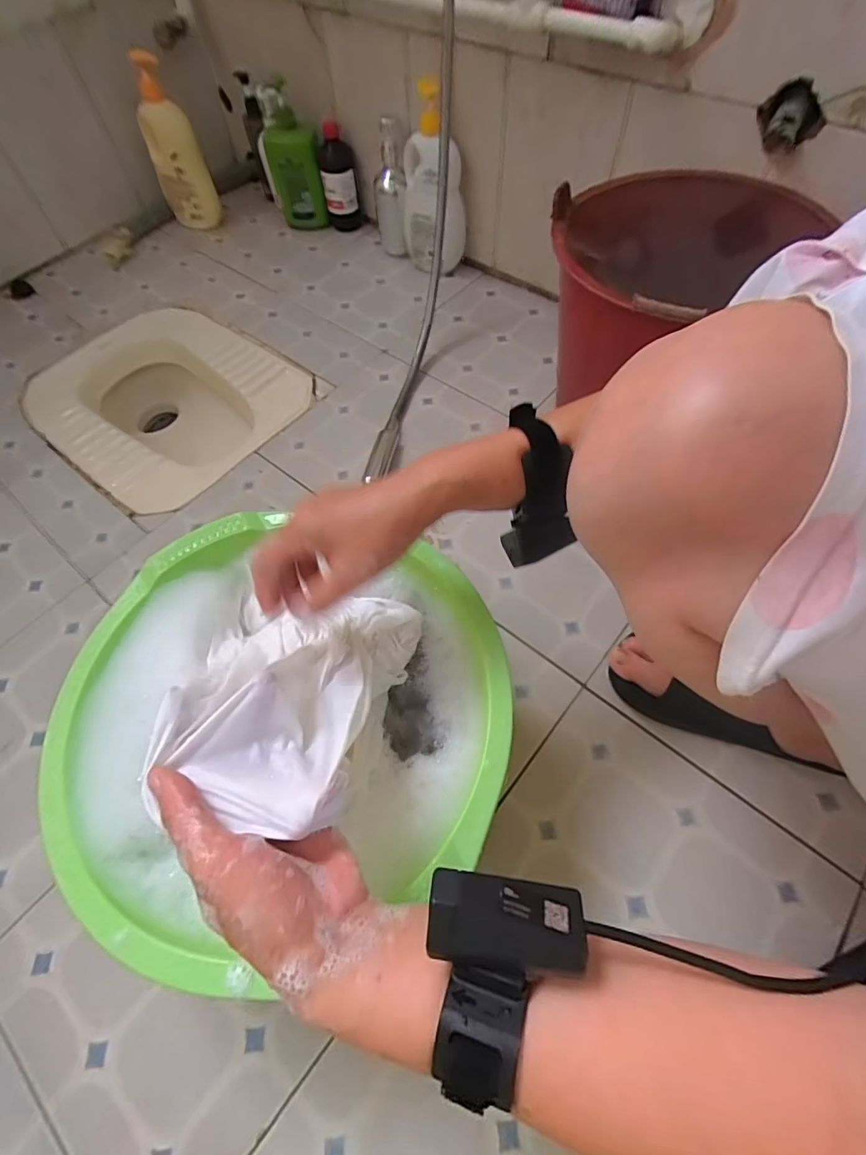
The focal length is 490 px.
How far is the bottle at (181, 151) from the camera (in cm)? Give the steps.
Opposite edges: (134, 48), (204, 230)
Physical span ≈ 39.2 cm
Span in the image = √((204 - 134)² + (230 - 48)²) = 195 px
Distance from the camera = focal length · physical span / span in the image = 490 · 39.2 / 195 = 98.5 cm
